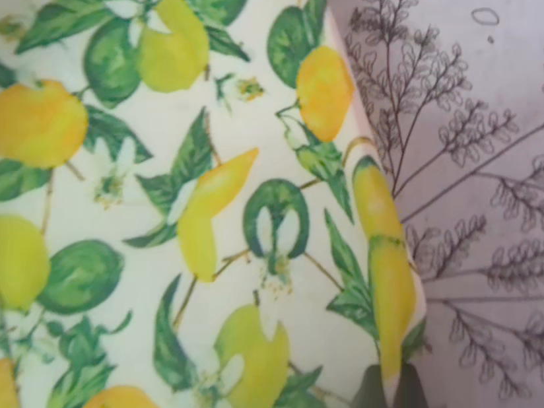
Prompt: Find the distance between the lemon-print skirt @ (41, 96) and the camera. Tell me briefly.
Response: The depth of the lemon-print skirt @ (41, 96) is 13.8 centimeters.

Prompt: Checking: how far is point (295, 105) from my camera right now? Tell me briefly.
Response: Looking through the camera, point (295, 105) is about 11.6 centimeters away.

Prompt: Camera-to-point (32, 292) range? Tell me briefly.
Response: Along the camera's viewing axis, point (32, 292) is 13.9 centimeters out.

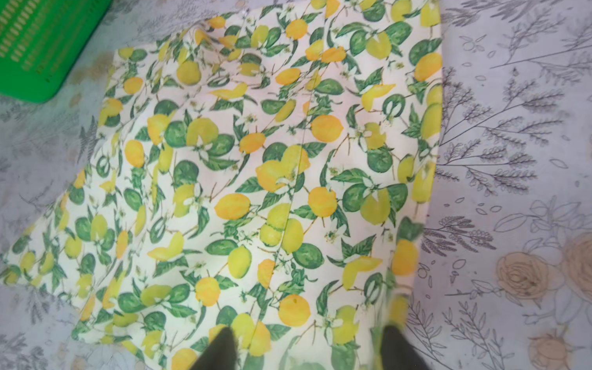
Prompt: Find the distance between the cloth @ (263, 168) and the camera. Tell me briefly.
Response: The depth of the cloth @ (263, 168) is 20.6 centimeters.

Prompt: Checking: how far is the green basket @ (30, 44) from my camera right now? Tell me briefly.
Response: Looking through the camera, the green basket @ (30, 44) is about 35.0 centimeters away.

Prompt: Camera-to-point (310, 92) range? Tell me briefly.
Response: Along the camera's viewing axis, point (310, 92) is 23.0 centimeters out.

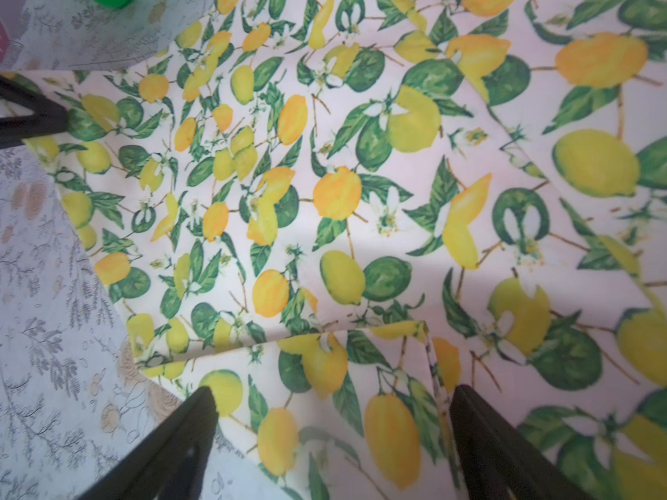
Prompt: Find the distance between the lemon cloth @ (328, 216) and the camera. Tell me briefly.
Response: The depth of the lemon cloth @ (328, 216) is 13.5 centimeters.

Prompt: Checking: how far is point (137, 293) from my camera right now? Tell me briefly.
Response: Looking through the camera, point (137, 293) is about 18.3 centimeters away.

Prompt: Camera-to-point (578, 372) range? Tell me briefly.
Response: Along the camera's viewing axis, point (578, 372) is 9.1 centimeters out.

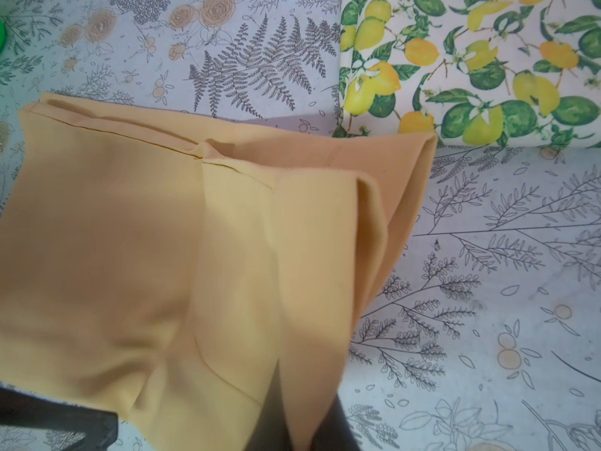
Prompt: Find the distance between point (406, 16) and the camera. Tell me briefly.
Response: The depth of point (406, 16) is 17.8 centimeters.

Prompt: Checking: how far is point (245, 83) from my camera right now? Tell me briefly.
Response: Looking through the camera, point (245, 83) is about 23.5 centimeters away.

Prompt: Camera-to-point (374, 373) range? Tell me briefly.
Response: Along the camera's viewing axis, point (374, 373) is 17.5 centimeters out.

